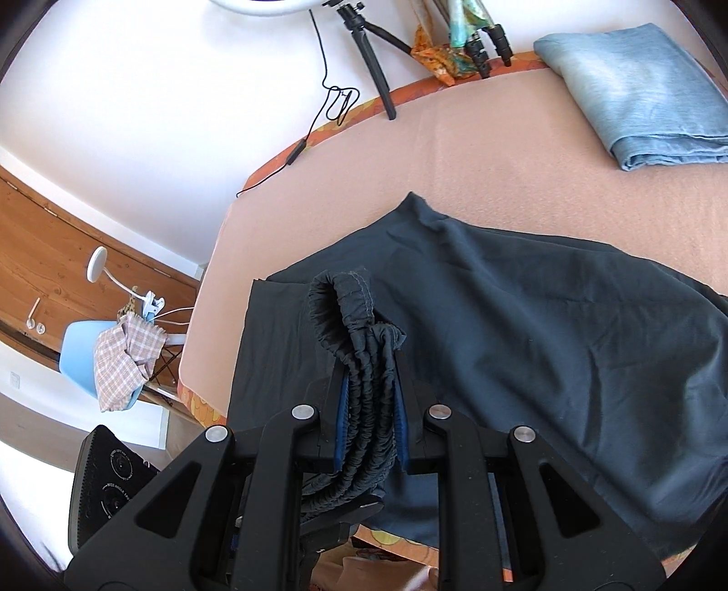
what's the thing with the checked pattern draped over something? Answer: it's a plaid cloth, maybe a shirt, hanging over a light blue chair.
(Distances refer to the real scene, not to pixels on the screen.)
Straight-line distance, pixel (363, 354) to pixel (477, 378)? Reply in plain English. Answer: Somewhere around 0.120 metres.
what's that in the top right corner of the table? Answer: folded light blue denim
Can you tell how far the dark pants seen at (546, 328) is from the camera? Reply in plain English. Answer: Looks like 0.156 metres.
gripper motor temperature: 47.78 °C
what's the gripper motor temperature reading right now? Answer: 47.78 °C
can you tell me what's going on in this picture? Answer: a robot gripper is holding the gathered elastic part of a dark garment over a pinkish table, with other things around the room.
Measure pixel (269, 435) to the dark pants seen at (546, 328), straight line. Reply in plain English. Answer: The distance is about 0.173 metres.
